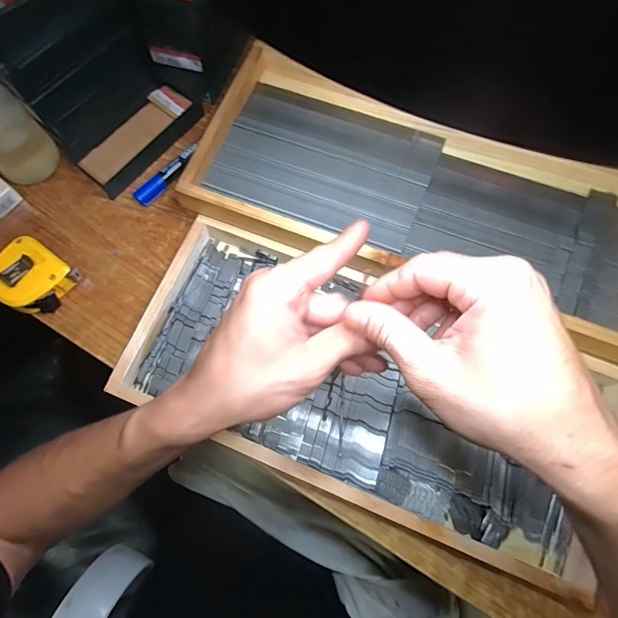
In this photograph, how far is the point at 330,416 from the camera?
370 mm

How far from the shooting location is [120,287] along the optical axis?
41.8 centimetres

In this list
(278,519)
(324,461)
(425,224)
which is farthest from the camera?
(278,519)

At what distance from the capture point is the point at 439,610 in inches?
18.74

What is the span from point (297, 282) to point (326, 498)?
221 millimetres

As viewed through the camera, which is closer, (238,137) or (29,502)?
(29,502)

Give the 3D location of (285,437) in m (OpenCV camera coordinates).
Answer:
(-0.023, 0.117, 0.369)

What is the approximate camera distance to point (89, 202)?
0.453 meters

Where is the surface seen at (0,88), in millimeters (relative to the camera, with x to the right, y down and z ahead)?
(-289, -205, 377)

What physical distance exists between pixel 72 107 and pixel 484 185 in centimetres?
42.5

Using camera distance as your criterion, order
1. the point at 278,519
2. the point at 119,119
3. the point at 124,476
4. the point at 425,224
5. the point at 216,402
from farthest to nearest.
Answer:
1. the point at 278,519
2. the point at 119,119
3. the point at 425,224
4. the point at 124,476
5. the point at 216,402

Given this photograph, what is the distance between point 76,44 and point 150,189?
14.2cm

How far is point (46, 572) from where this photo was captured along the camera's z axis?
0.607 m

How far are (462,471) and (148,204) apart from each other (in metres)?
0.412

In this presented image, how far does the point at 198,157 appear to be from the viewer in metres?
0.402

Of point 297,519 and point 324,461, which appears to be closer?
point 324,461

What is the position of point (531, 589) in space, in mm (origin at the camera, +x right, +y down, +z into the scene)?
(183, 235, 351)

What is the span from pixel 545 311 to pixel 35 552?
38.6 cm

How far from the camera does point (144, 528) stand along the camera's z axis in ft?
2.181

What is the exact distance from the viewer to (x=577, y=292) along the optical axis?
1.311ft

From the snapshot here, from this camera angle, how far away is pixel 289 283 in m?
0.236

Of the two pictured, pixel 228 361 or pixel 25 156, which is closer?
pixel 228 361

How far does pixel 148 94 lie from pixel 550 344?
48.6 cm
